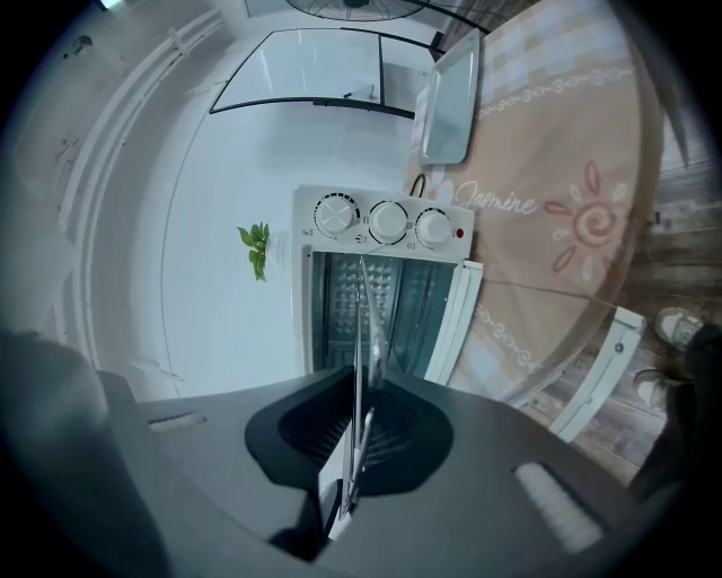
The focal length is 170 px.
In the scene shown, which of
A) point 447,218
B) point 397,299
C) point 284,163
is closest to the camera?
point 447,218

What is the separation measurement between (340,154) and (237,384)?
1490 millimetres

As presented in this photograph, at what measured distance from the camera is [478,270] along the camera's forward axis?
0.205 m

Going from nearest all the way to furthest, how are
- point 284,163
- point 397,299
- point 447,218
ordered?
point 447,218 < point 397,299 < point 284,163

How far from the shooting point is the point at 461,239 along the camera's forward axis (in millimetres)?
214

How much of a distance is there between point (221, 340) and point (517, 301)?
1.199 meters

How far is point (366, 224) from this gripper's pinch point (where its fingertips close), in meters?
0.155

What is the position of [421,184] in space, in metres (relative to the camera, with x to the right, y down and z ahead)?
(0.173, -0.277, 0.416)

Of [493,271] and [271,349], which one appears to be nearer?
[493,271]

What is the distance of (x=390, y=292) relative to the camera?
1.588 ft

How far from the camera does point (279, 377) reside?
0.846m

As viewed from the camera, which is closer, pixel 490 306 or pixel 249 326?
pixel 490 306

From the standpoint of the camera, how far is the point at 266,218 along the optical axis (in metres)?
0.807

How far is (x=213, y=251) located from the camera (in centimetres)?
77.4

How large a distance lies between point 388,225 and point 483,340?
0.208 m

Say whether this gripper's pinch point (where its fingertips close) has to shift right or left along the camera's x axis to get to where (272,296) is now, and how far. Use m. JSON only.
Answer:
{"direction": "left", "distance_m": 0.438}

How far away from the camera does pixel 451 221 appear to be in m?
0.206

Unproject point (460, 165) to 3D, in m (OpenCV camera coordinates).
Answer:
(0.191, -0.224, 0.252)

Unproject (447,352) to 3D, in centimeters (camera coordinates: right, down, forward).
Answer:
(14.7, 11.2, 25.3)

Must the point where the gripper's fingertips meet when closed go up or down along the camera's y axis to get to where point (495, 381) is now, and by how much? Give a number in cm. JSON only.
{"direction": "down", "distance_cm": 7.4}

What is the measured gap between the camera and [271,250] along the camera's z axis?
222 millimetres

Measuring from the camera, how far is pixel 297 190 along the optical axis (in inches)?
6.94

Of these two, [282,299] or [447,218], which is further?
[282,299]

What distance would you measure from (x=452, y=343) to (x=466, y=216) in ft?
0.637

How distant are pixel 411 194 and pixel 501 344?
18.43 inches

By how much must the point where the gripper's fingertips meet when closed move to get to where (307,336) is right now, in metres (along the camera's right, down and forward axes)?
(-0.066, 0.021, 0.125)
